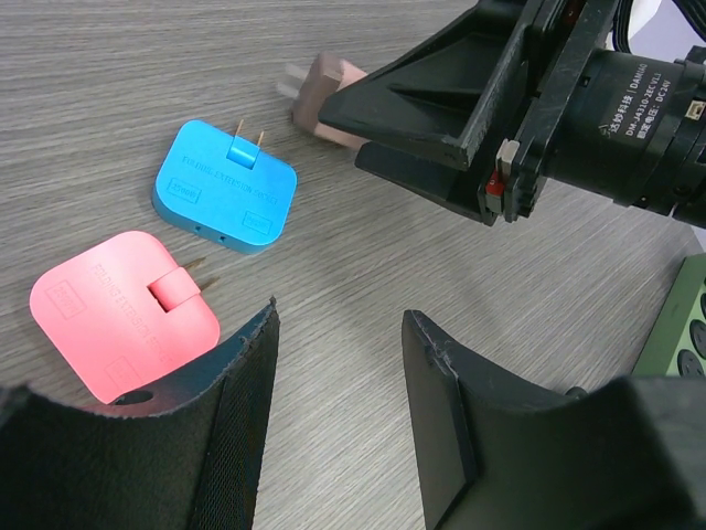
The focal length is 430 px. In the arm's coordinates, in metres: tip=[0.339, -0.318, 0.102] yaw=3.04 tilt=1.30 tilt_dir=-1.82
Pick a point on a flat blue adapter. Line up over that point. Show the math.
Flat blue adapter: at (226, 186)
Spot straight below the gripper: (265, 360)
Offset right in the image ≈ -0.034 m
Offset up in the image ≈ 0.083 m
Image right, in the arm's axes = (cos(yaw), sin(yaw)) = (cos(3.04), sin(3.04)) = (-0.995, 0.101)
Image up, in the arm's axes = (-sin(yaw), cos(yaw)) = (-0.101, -0.995)
Move = offset right * image right + offset up * image up = -0.034 * (-0.995, 0.101) + 0.083 * (-0.101, -0.995) = (0.025, -0.086) m
Goal = tip + move = (0.339, -0.318) + (0.025, -0.086) = (0.364, -0.404) m
Distance to move = sqrt(0.025^2 + (-0.086)^2) = 0.090 m
Lined up to begin with (within 0.02 m)? 0.090 >= 0.02, so no
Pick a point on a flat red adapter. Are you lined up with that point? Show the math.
Flat red adapter: at (121, 315)
Spot straight below the gripper: (265, 360)
Offset right in the image ≈ -0.069 m
Offset up in the image ≈ 0.011 m
Image right, in the arm's axes = (cos(yaw), sin(yaw)) = (cos(3.04), sin(3.04)) = (-0.995, 0.101)
Image up, in the arm's axes = (-sin(yaw), cos(yaw)) = (-0.101, -0.995)
Move = offset right * image right + offset up * image up = -0.069 * (-0.995, 0.101) + 0.011 * (-0.101, -0.995) = (0.068, -0.018) m
Goal = tip + move = (0.339, -0.318) + (0.068, -0.018) = (0.407, -0.336) m
Distance to move = sqrt(0.068^2 + (-0.018)^2) = 0.070 m
Lined up (within 0.02 m)? 0.070 >= 0.02, so no
